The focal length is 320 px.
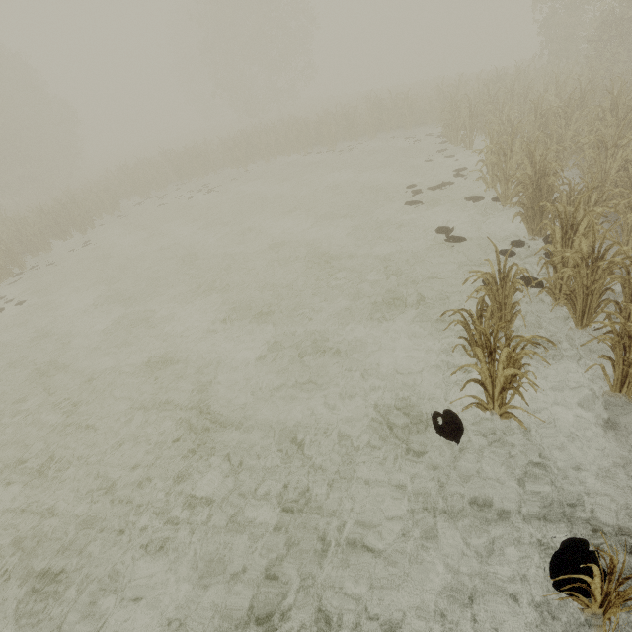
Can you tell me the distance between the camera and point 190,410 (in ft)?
19.8

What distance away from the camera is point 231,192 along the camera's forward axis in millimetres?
17312

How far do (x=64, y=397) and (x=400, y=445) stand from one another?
7.40 metres

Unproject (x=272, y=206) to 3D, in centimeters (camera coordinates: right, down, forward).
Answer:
(-193, -480, 1391)

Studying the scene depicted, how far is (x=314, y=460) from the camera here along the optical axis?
4.66 meters

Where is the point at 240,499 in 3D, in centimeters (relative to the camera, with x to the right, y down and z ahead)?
(-107, 260, 449)

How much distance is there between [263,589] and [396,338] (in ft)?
14.1

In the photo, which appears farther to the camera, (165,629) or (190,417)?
(190,417)

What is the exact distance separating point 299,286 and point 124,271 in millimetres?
7897

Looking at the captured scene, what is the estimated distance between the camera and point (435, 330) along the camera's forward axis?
601 centimetres

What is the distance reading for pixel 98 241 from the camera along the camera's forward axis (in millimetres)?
15922

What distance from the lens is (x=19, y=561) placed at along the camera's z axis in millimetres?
4535

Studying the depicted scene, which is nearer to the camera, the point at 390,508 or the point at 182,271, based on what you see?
the point at 390,508

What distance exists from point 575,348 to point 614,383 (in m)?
1.04

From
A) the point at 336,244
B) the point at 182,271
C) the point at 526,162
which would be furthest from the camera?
the point at 182,271

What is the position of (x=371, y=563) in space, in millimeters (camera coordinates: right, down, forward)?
(626, 2775, 3545)

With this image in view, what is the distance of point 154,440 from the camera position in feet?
18.6

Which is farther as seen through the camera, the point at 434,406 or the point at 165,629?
the point at 434,406

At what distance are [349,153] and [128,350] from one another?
599 inches

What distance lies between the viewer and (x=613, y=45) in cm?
1285

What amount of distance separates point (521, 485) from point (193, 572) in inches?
162

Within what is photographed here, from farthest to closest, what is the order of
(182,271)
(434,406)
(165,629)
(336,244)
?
(182,271), (336,244), (434,406), (165,629)

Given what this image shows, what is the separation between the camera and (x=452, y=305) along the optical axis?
6.39m
